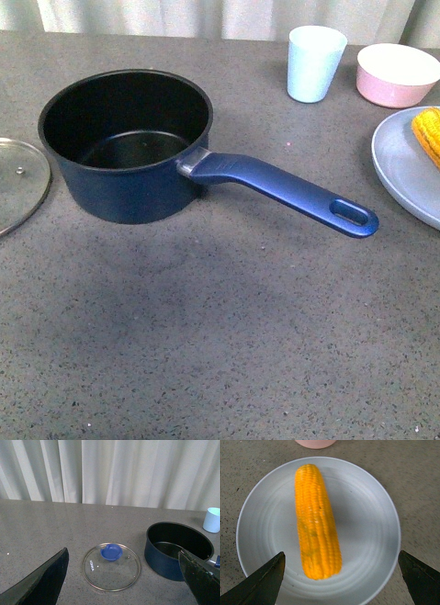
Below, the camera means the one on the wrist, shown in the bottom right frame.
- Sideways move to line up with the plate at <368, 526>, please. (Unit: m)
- Should be 0.049m right.
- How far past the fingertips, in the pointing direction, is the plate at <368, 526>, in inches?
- Still 4.1in.
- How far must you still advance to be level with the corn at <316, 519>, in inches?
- 2.7in.
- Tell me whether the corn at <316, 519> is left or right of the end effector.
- It's left for the corn at <316, 519>.
